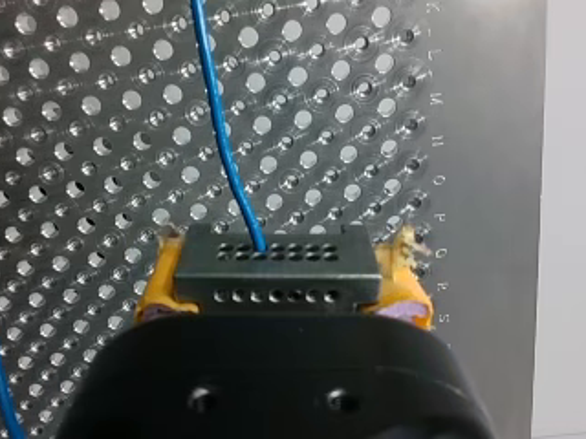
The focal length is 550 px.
Q: What is the depth value of the point at <325, 258> (centimeters)?
A: approx. 12.3 cm
Q: Which of these two is further from the camera: the point at <513, 233>, the point at <390, 289>?
A: the point at <513, 233>
Q: Where along the depth axis is the point at <290, 160>, counting from the camera (centimeters)?
A: approx. 27.4 cm
Q: Range to the point at <370, 79> (centimeters)?
A: approx. 25.9 cm
Q: Would you say the point at <489, 284> or the point at <456, 52> is farther from the camera?
A: the point at <489, 284>
Q: Distance from the point at <513, 233> to the point at <325, 258> (centimeters)?
A: approx. 19.6 cm
Q: Compute the norm of the vector from the point at <489, 284> to the point at <456, 52>. Report lengths in centimeters.
A: approx. 12.3 cm
